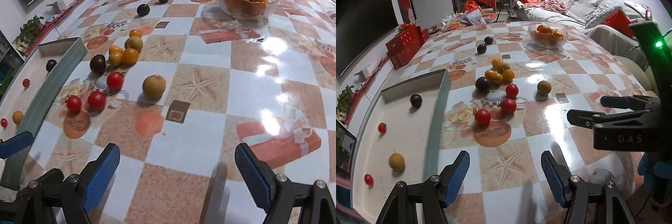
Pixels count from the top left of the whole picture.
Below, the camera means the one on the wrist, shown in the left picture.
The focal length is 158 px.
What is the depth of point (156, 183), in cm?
12.8
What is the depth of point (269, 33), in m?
0.212
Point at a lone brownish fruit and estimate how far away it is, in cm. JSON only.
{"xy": [154, 86], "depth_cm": 16.0}
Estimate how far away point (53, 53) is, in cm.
28.5
